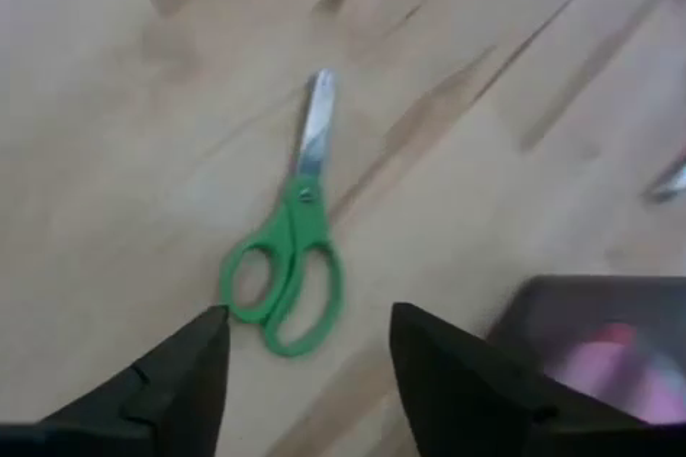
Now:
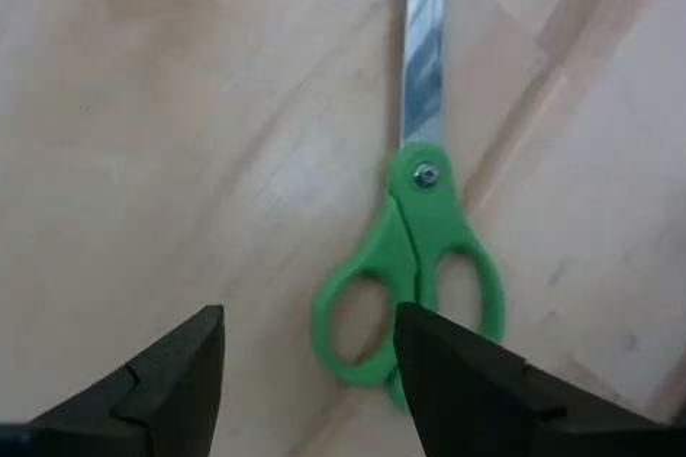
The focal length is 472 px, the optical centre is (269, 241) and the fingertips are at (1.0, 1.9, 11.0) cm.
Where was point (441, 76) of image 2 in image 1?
[326, 141]
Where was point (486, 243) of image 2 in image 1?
[339, 247]
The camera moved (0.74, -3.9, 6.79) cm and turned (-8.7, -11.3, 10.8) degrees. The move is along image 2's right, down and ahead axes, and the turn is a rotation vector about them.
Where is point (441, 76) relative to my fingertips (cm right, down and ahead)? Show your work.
Same point in image 1: (326, 141)
Lens distortion: small
With the camera's turn undone = (326, 141) rotated by (8.7, 11.3, -10.8) degrees = (400, 38)
Shift in x = 400 - 441 = -41 px
Pixels from centre = 400 - 269 = 131 px
Depth = (focal length * move right - pixels from centre * move ahead) / shift = (472 * 0.74 - 131 * 6.79) / (-41) = (349.28 - 889.49) / (-41) = -540.21 / (-41) = 13.2 cm
Right of the camera = (x - centre x) * depth / focal length = (441 - 269) * 13.2 / 472 = 4.8 cm
Down from the camera = (y - centre y) * depth / focal length = (76 - 241) * 13.2 / 472 = -4.6 cm
Offset = (right, down, depth) - fingertips = (4.8, -4.6, 13.2) - (1.0, 1.9, 11.0) = (3.8, -6.5, 2.2) cm
Would closing now pinch that exact spot? no
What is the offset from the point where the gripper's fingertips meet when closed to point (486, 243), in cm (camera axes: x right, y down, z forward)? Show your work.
Same point in image 1: (339, 247)
Lens distortion: small
With the camera's turn undone = (339, 247) rotated by (8.7, 11.3, -10.8) degrees = (432, 150)
Shift in y = 150 - 243 = -93 px
Pixels from centre = 150 - 241 = -91 px
Depth = (focal length * move down - pixels from centre * move ahead) / shift = (472 * (-3.9) - (-91) * 6.79) / (-93) = (-1840.8 - (-617.89)) / (-93) = -1222.91 / (-93) = 13.1 cm
Right of the camera = (x - centre x) * depth / focal length = (486 - 269) * 13.1 / 472 = 6.0 cm
Down from the camera = (y - centre y) * depth / focal length = (243 - 241) * 13.1 / 472 = 0.1 cm
Offset = (right, down, depth) - fingertips = (6.0, 0.1, 13.1) - (1.0, 1.9, 11.0) = (5.0, -1.8, 2.1) cm
Would closing now pinch that exact spot? no
